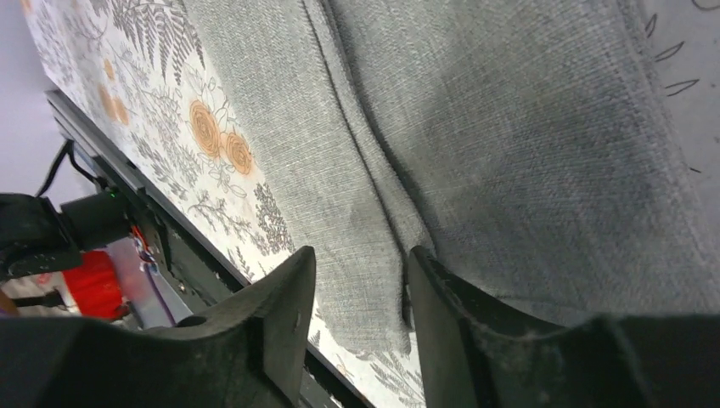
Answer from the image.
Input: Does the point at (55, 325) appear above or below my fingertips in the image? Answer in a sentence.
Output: The point at (55, 325) appears below the fingertips in the image.
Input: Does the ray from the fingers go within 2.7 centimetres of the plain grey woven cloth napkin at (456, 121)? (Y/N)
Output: N
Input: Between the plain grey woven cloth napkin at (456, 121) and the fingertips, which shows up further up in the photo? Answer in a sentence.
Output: In the photo, the plain grey woven cloth napkin at (456, 121) appears further up.
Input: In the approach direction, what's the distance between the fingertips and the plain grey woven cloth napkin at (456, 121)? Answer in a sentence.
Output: For the fingertips to be even with the plain grey woven cloth napkin at (456, 121), the arm must advance 0.5 inches.
